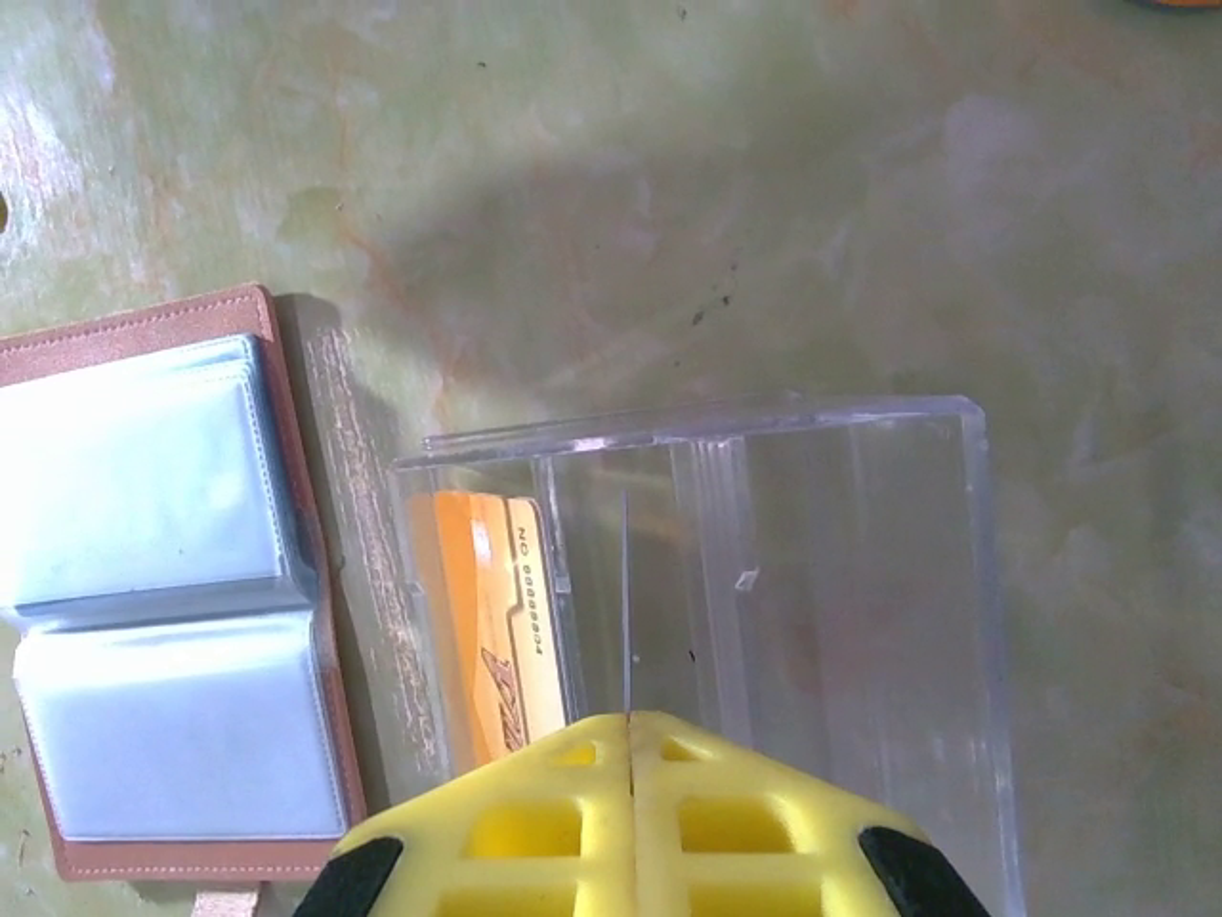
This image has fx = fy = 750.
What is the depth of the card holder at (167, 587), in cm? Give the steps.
Actual size ≈ 15.8 cm
Opposite edges: (114, 318), (216, 878)
Apparent size = √((216 - 114)² + (878 - 318)²) = 569 px
Distance from the camera = focal length × actual size / apparent size = 750 × 15.8 / 569 = 20.8 cm
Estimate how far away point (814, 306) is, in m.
0.164
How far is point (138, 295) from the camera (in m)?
0.201
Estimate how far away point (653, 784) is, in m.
0.071
